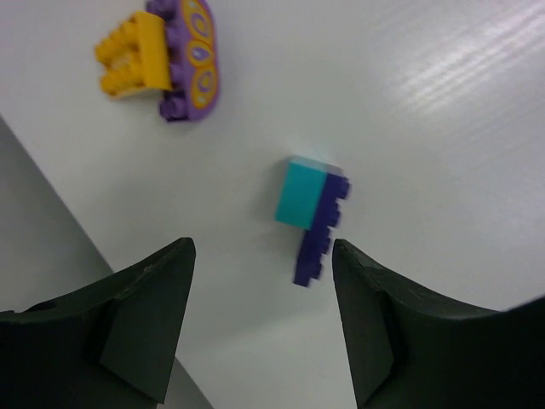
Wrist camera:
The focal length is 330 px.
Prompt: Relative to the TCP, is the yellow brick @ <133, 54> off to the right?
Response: no

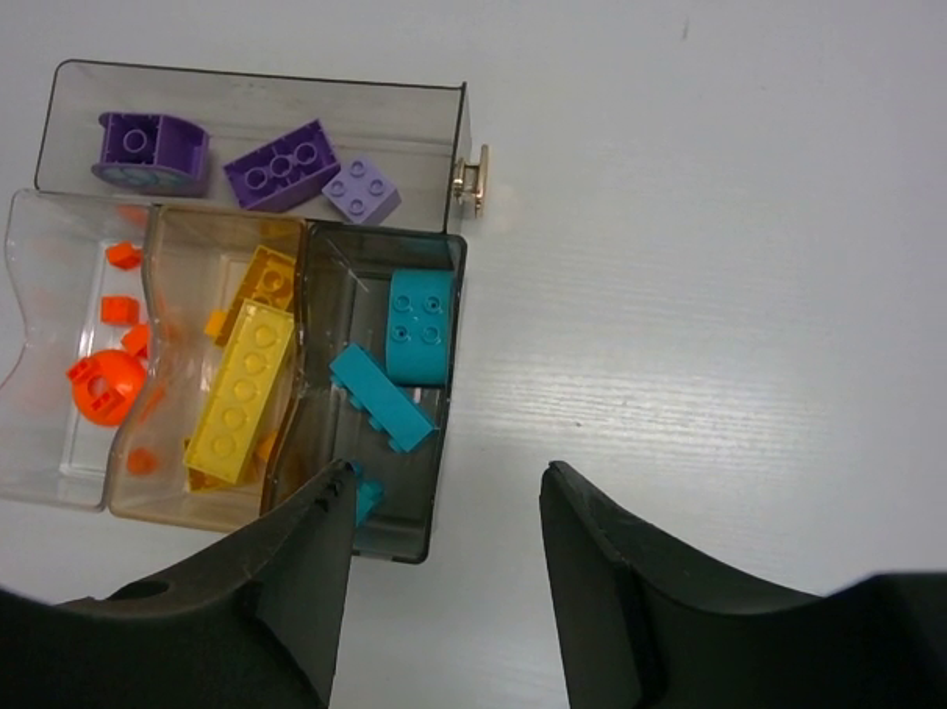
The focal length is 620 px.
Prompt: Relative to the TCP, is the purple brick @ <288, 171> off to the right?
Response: no

